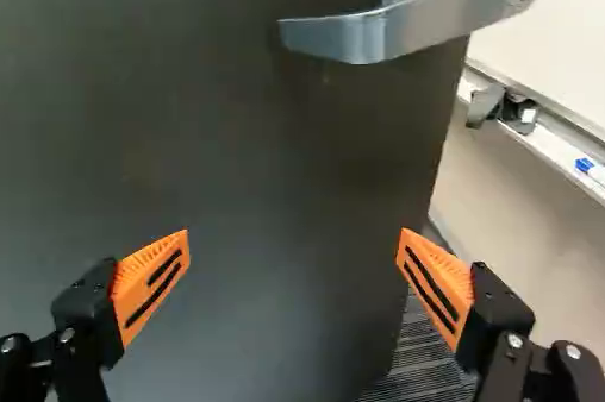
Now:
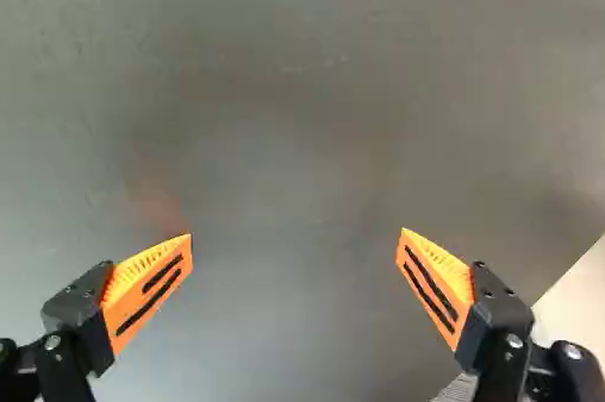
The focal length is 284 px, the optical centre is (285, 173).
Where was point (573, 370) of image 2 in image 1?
on the gripper
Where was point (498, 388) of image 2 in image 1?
on the gripper
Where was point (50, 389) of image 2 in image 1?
on the gripper
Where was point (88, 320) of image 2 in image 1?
on the gripper
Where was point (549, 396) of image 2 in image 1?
on the gripper
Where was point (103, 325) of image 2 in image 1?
on the gripper
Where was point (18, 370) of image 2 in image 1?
on the gripper
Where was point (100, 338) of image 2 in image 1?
on the gripper
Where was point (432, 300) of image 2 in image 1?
on the gripper
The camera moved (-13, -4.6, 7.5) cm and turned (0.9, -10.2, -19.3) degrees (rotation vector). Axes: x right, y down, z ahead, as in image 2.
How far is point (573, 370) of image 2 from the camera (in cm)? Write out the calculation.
Match in image 1: it moves with the camera, so can't triangulate
Depth by eye: about 9.0 cm
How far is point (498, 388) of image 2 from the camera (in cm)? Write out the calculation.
Match in image 1: it moves with the camera, so can't triangulate
Depth by eye: about 8.6 cm
